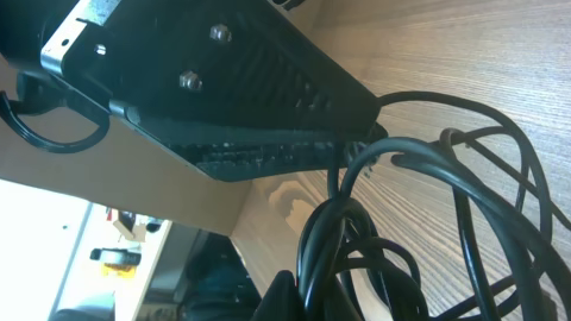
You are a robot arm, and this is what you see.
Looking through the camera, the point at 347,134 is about 12.2cm away.
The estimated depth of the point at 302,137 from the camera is 12.7cm.
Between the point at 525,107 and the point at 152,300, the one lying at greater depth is the point at 152,300.
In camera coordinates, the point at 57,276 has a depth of 224.1cm.
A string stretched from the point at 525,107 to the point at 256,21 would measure 33.2cm.
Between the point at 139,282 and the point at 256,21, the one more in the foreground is the point at 256,21.
